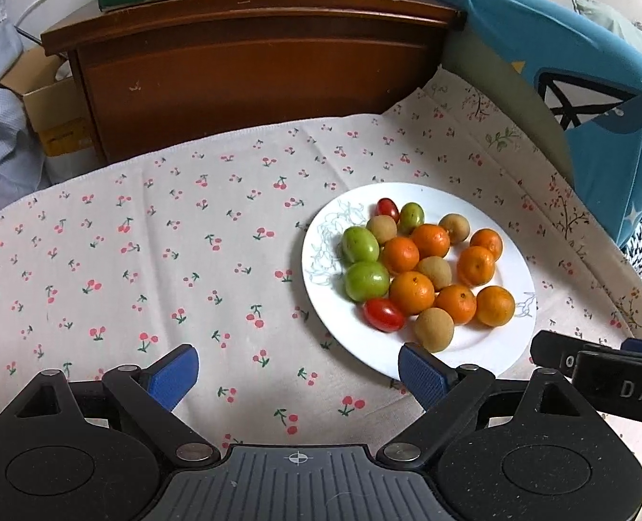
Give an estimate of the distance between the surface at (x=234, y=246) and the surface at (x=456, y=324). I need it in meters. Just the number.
0.185
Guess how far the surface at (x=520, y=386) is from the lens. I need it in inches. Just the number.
3.4
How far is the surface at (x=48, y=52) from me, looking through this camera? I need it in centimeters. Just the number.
24.0
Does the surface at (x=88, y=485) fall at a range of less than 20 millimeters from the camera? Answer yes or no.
No.
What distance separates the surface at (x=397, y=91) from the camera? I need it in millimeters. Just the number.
431
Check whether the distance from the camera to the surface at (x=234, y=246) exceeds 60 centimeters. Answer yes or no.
No.
